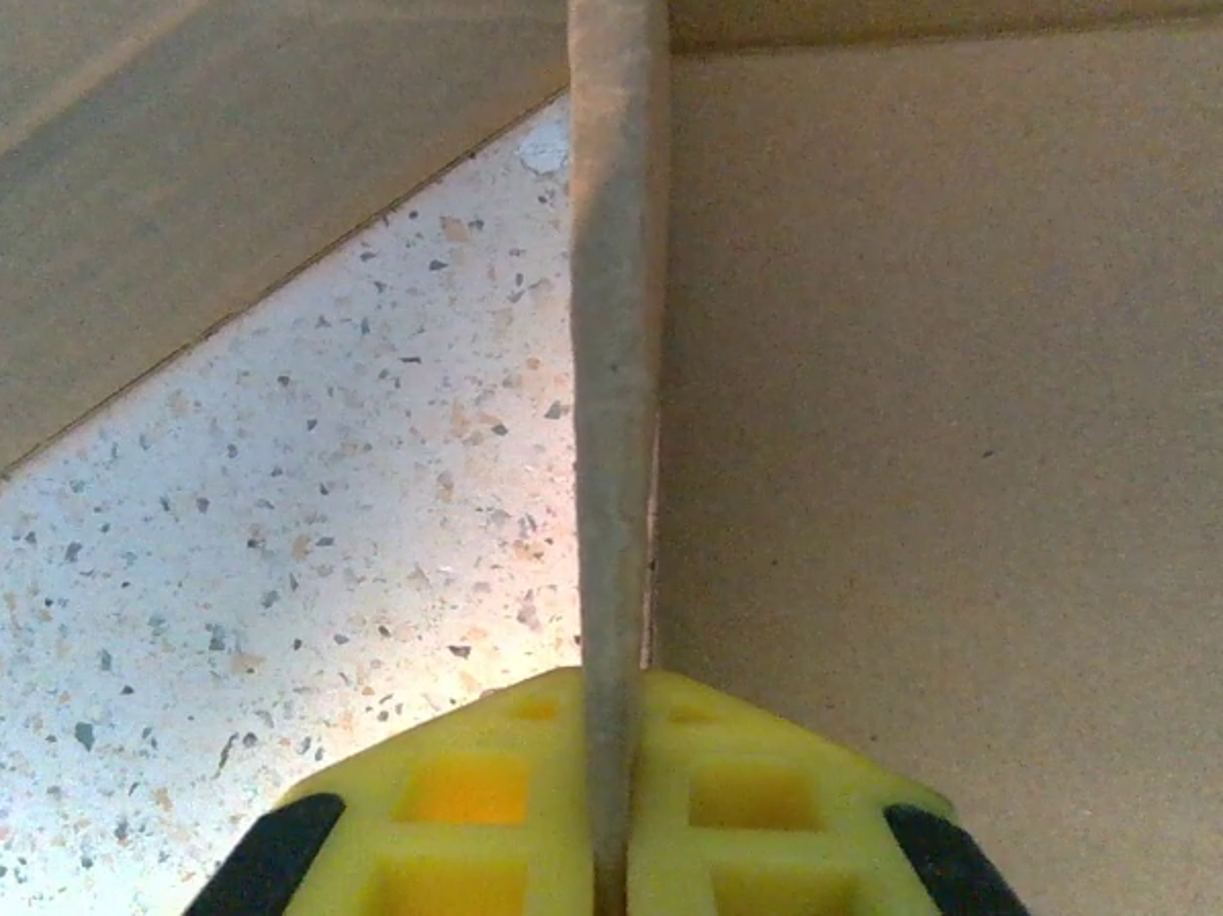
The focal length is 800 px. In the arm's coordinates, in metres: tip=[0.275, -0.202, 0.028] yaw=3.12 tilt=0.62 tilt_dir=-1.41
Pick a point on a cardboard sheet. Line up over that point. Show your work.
Cardboard sheet: at (958, 414)
Spot straight below the gripper: (625, 693)
Offset right in the image ~ 0.042 m
Offset up in the image ~ 0.037 m
Image right, in the arm's axes = (cos(yaw), sin(yaw)) = (cos(3.12), sin(3.12)) = (-1.000, 0.022)
Image up, in the arm's axes = (-sin(yaw), cos(yaw)) = (-0.022, -1.000)
Move = offset right * image right + offset up * image up = 0.042 * (-1.000, 0.022) + 0.037 * (-0.022, -1.000) = (-0.043, -0.036) m
Goal = tip + move = (0.275, -0.202) + (-0.043, -0.036) = (0.232, -0.238) m
Length of the move = sqrt((-0.043)**2 + (-0.036)**2) = 0.056 m
Lined up already (within 0.02 m)? 0.056 >= 0.02, so no
